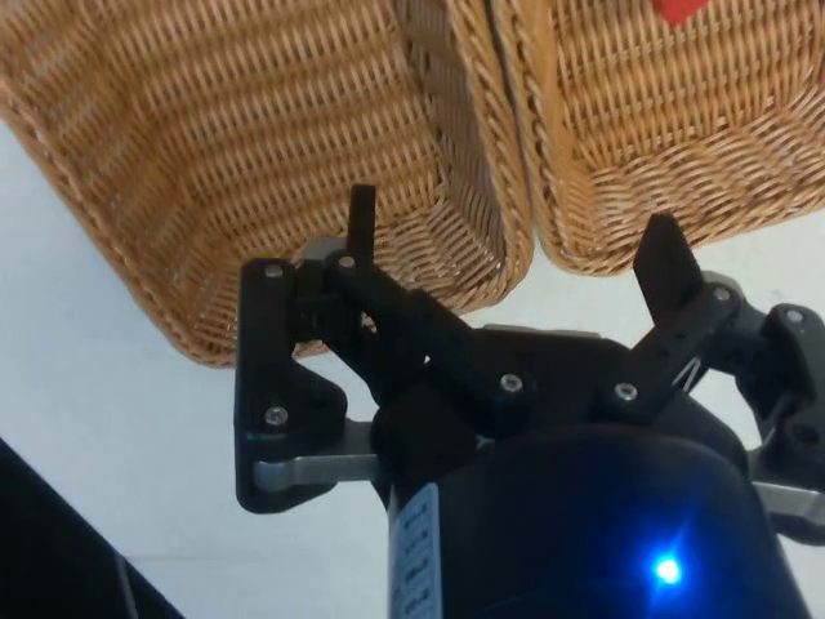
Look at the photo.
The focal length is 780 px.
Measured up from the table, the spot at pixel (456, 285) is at 0.052 m.
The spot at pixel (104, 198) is 0.049 m above the table.
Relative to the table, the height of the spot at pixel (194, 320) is 0.049 m.
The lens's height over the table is 0.363 m.
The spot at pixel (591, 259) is 0.062 m above the table.
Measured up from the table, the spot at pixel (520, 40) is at 0.058 m.
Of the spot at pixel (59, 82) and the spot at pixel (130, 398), the spot at pixel (130, 398) is lower.
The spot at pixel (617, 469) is 0.299 m above the table.
